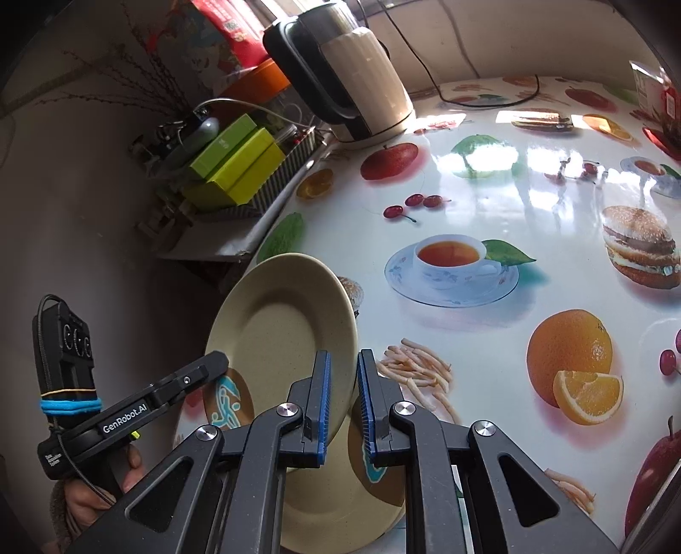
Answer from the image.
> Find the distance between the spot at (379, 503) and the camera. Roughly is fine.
0.12 m
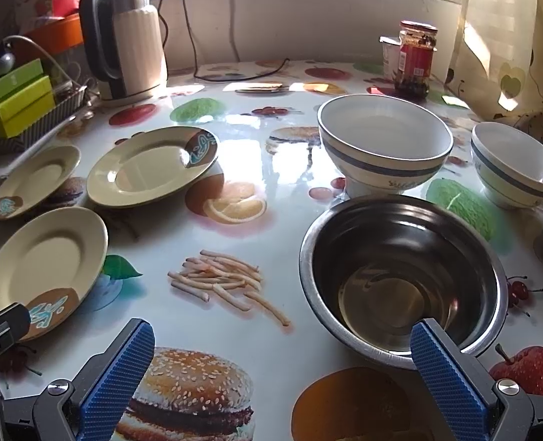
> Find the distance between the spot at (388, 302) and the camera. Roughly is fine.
0.18 m
